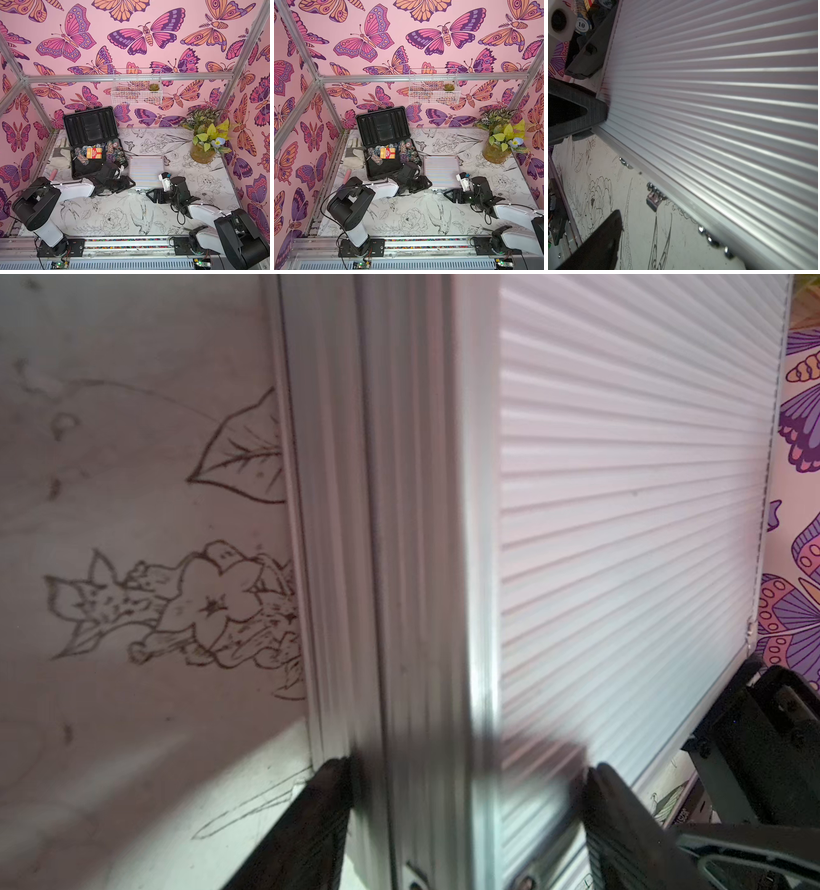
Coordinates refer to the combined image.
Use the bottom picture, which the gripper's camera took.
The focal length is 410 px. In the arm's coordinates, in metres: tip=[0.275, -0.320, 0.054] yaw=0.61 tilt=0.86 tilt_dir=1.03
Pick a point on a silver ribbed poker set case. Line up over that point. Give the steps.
Silver ribbed poker set case: at (602, 508)
Going straight down, the gripper lands at: (471, 785)
Offset right in the image ≈ 0.011 m
Offset up in the image ≈ 0.059 m
Image right, in the arm's axes = (cos(yaw), sin(yaw)) = (cos(0.61), sin(0.61)) = (0.820, 0.573)
Image up, in the arm's axes = (-sin(yaw), cos(yaw)) = (-0.573, 0.820)
Move = offset right * image right + offset up * image up = 0.011 * (0.820, 0.573) + 0.059 * (-0.573, 0.820) = (-0.025, 0.055) m
New position = tip + move = (0.275, -0.320) + (-0.025, 0.055) = (0.250, -0.265) m
Length of the move = sqrt((-0.025)^2 + 0.055^2) = 0.060 m
Already lined up (within 0.02 m)? 0.060 >= 0.02, so no
